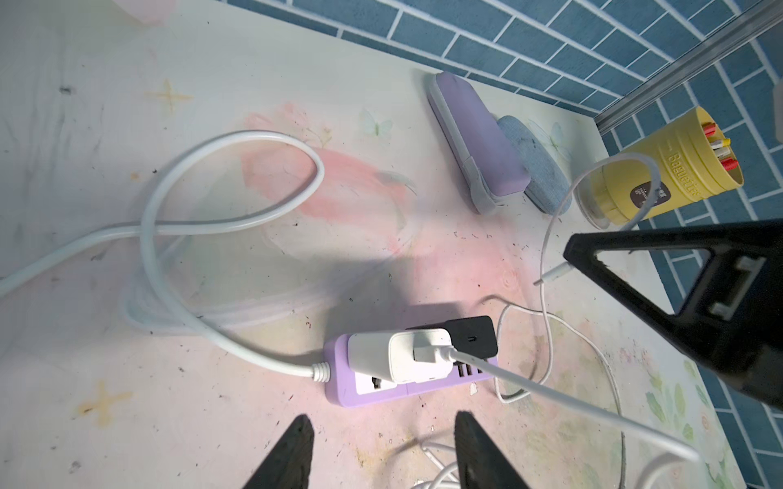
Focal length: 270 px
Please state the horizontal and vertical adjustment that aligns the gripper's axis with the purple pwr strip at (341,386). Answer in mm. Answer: It's 29 mm to the left and 70 mm down.
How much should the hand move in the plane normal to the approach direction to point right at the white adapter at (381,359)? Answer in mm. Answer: To line the gripper up with the white adapter at (381,359) in its own frame, it should move 1 mm to the left and 31 mm down.
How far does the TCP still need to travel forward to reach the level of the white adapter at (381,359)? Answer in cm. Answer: Still 5.6 cm.
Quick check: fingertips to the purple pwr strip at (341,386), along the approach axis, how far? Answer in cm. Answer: Looks like 7.1 cm.
